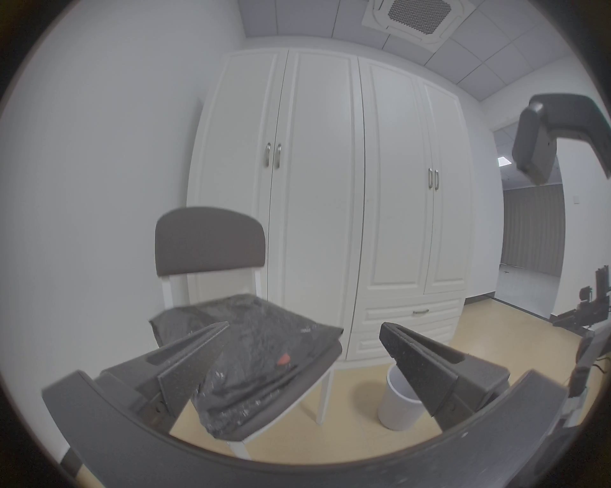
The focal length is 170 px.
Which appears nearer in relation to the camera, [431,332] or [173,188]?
[173,188]

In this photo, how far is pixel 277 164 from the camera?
0.641 meters

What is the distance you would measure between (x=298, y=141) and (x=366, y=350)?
3.513ft

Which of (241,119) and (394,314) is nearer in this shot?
(241,119)

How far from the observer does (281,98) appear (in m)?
0.605

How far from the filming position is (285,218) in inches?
26.28

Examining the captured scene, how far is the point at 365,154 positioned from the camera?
0.652m

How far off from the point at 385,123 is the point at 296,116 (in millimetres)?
427

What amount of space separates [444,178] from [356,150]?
527mm

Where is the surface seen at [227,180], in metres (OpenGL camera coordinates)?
(-0.330, 0.275, -0.639)

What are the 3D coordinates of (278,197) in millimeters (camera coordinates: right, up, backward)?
(-108, 195, -657)

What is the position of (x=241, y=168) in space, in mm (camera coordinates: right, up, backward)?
(-271, 323, -636)

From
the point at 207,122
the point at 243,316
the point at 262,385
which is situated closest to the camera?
the point at 262,385

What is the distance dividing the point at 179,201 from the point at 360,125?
944mm

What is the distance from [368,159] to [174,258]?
2.674 feet

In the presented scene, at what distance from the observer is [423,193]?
2.243ft

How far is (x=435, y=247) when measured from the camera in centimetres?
71.6

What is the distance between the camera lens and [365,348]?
752mm

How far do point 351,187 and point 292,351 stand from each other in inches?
24.88

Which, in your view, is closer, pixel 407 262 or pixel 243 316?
pixel 243 316

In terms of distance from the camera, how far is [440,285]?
73.9cm

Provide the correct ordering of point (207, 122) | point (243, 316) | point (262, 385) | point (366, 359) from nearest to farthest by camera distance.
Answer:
point (262, 385) → point (243, 316) → point (207, 122) → point (366, 359)

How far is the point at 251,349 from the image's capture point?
0.338 m
